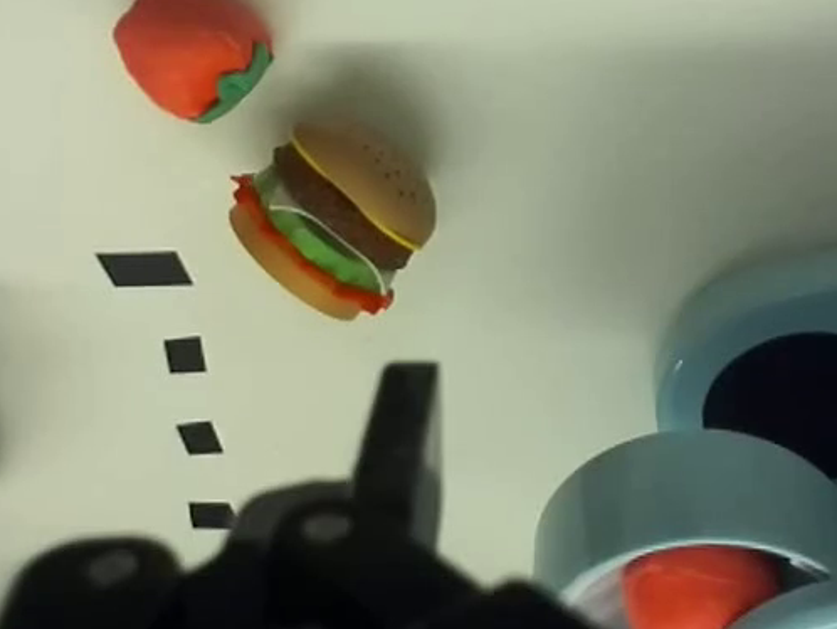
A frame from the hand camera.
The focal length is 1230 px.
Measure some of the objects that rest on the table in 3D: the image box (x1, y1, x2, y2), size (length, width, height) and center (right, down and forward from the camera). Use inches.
toy hamburger: [230, 124, 435, 320], [2.7, 2.2, 3.2], [-1.1, -2.1, 19.3] in

